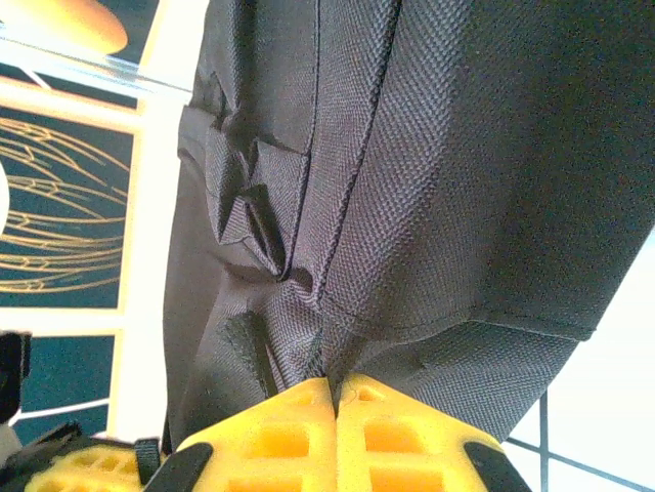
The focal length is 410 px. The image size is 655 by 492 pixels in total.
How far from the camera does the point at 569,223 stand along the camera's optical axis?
0.337 feet

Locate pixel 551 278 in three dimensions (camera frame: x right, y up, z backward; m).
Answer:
(0.060, -0.007, -0.107)

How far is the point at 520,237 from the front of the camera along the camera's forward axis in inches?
3.99

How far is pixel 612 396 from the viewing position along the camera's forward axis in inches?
6.10

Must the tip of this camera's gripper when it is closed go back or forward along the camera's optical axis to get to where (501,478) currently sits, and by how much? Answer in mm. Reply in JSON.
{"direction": "back", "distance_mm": 39}

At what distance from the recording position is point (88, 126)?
2.219ft

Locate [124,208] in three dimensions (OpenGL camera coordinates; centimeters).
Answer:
(-35.2, 7.2, -69.7)

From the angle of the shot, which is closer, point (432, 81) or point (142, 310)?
point (432, 81)

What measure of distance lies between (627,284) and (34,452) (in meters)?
0.26

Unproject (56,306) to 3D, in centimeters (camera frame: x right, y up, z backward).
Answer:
(-43.1, -9.0, -63.8)

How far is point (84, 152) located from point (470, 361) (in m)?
0.74

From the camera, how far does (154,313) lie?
2.327 feet

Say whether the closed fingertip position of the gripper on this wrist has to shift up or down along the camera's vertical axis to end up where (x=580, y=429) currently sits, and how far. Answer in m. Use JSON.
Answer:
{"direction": "down", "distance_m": 0.039}

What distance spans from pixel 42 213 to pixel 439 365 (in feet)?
2.35

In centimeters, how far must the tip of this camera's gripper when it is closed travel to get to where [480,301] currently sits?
4.4

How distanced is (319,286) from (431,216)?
2.8 cm

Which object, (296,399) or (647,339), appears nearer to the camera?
(296,399)

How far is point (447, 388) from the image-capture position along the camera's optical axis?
121 mm

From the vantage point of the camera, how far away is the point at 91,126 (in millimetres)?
678

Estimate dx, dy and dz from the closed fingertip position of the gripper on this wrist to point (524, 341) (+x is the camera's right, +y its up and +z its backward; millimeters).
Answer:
(54, 8, -22)

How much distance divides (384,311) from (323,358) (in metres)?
0.02

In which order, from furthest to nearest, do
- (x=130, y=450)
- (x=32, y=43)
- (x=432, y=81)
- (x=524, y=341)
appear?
(x=32, y=43) > (x=130, y=450) > (x=524, y=341) > (x=432, y=81)

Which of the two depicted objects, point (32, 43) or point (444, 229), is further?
point (32, 43)

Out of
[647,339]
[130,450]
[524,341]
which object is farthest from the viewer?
[130,450]

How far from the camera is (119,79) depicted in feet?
2.25

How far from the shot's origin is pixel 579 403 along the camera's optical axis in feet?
0.54

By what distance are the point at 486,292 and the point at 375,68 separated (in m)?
0.06
